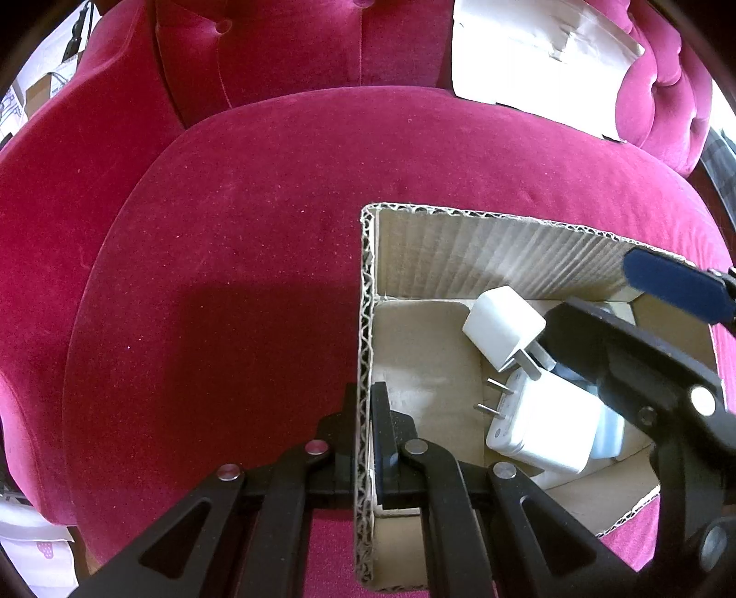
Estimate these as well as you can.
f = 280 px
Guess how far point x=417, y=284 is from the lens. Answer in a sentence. I'd say 0.167m.
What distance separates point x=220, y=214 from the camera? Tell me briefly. 0.236m.
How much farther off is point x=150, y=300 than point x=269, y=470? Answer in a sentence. Point x=150, y=300 sits 0.134m further back.
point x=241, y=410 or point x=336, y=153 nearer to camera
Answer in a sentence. The nearer one is point x=241, y=410.
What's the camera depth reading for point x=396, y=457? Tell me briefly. Maybe 0.074m.
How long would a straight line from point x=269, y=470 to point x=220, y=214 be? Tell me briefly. About 0.246m apart.
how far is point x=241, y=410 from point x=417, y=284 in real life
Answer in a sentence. It comes to 0.141m.
